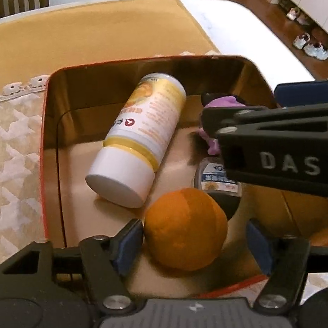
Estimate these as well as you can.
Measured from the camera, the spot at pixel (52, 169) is 18 cm away.
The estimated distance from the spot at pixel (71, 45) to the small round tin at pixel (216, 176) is 25 cm.
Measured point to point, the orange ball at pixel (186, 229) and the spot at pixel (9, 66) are 29 cm apart.
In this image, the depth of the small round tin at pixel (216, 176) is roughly 20 cm.
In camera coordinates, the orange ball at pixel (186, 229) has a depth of 15 cm.
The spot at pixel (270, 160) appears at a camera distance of 9 cm.
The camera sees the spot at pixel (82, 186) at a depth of 21 cm.
